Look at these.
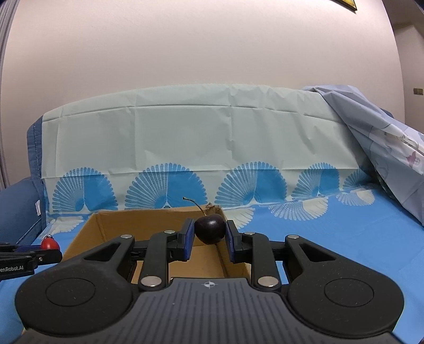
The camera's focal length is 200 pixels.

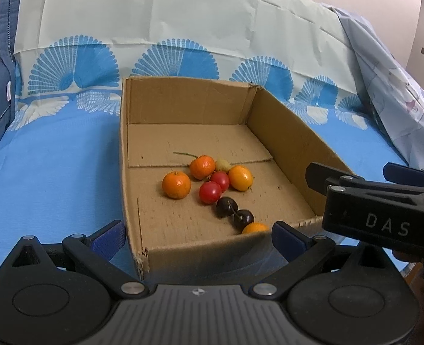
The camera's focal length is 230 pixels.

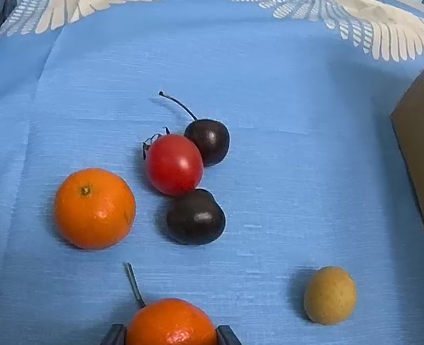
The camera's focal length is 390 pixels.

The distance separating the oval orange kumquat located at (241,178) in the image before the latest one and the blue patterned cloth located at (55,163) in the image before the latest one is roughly 331 millimetres.
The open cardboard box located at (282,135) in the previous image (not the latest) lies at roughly 405 millimetres from the camera.
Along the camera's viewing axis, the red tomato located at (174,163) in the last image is 191 millimetres out.
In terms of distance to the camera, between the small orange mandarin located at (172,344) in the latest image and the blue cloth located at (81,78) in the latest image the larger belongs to the blue cloth.
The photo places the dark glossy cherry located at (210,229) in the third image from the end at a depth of 128 millimetres.
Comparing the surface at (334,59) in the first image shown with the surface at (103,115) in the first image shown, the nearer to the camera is the surface at (103,115) in the first image shown.
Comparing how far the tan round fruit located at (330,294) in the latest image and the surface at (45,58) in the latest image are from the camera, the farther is the surface at (45,58) in the latest image.
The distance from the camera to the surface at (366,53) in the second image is 727 millimetres.
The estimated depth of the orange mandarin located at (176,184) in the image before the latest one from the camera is 300 millimetres.
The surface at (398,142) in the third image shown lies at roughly 274 millimetres from the camera.
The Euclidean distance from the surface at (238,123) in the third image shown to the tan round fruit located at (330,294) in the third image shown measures 121 millimetres.
